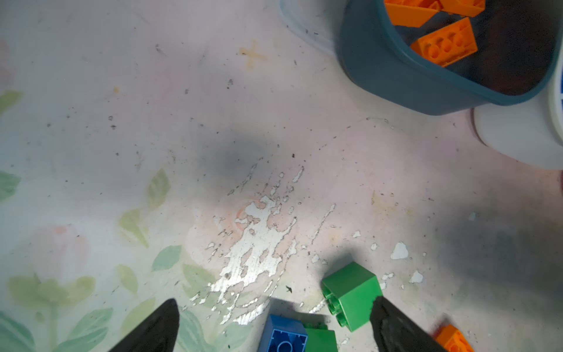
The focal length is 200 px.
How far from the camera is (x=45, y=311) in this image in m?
0.147

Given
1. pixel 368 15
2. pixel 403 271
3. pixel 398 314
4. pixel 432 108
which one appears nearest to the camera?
pixel 398 314

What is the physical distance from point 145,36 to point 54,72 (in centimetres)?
6.7

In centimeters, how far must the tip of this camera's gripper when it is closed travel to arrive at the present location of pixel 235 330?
11.1

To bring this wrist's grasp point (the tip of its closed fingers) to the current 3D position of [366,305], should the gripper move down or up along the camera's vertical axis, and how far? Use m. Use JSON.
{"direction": "down", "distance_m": 0.041}

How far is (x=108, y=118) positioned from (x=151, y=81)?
0.041 meters

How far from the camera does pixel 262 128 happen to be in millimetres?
173

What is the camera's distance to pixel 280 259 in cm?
18.1

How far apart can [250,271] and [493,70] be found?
0.933 ft

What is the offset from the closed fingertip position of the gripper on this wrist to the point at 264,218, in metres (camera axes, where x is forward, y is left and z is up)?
(0.083, 0.008, 0.026)

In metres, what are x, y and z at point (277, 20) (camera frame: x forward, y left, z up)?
(0.173, -0.003, 0.138)

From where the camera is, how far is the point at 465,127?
216 mm

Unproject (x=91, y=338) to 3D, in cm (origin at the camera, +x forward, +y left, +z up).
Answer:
(15.4, 14.4, -10.8)

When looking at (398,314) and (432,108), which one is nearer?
(398,314)

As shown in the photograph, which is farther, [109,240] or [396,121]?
[396,121]

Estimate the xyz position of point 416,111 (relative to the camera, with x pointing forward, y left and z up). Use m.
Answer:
(0.191, -0.137, 0.071)

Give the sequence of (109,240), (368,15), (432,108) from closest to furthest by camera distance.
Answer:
(368,15), (109,240), (432,108)

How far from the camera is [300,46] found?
17.7 cm

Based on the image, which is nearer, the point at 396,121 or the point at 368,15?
the point at 368,15

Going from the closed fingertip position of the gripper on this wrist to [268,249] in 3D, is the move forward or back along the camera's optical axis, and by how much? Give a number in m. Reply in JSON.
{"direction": "forward", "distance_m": 0.084}

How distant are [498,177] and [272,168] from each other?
0.877 feet

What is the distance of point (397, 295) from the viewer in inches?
8.21

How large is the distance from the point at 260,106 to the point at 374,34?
0.094 m

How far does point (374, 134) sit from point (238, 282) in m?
0.183

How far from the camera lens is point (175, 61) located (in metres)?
0.157

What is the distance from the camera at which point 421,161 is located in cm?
20.7

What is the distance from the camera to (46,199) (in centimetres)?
14.4
